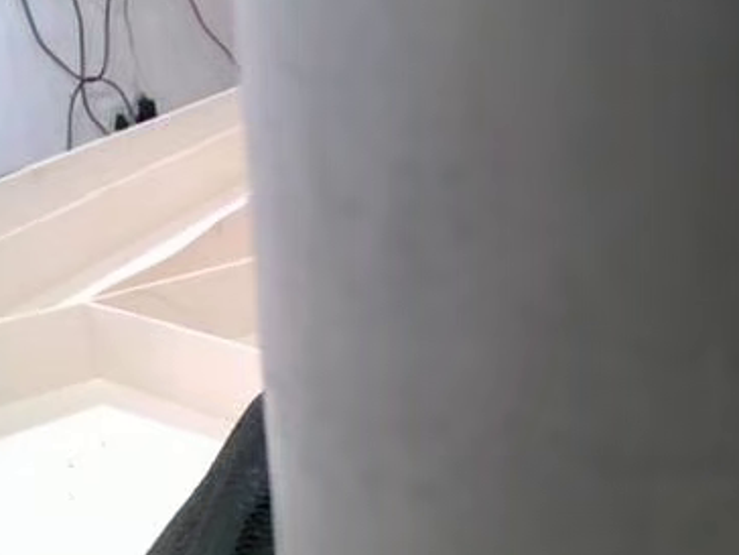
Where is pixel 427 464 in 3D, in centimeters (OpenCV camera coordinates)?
(0.4, 1.2, 5.4)

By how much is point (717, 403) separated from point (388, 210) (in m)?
0.023

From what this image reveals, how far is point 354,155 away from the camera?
5.0cm

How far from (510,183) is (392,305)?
1.1cm

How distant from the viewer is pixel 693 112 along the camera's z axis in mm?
42

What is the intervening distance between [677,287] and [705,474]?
0.013 metres

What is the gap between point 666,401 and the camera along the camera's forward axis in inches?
1.90

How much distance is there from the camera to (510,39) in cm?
4.3

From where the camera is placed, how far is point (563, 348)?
0.159 feet

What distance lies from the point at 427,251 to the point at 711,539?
0.086 ft

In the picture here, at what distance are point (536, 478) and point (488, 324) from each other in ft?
0.036

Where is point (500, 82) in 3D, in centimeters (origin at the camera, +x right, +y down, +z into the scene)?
(0.7, -1.1, 4.4)

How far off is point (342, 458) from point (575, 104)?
29 millimetres

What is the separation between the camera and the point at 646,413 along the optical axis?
0.049 metres

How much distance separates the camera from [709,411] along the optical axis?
4.8 cm

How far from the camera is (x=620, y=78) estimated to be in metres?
0.042

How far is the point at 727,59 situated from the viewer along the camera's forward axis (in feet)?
0.135

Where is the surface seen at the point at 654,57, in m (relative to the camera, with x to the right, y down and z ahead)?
(0.015, -0.011, 0.042)
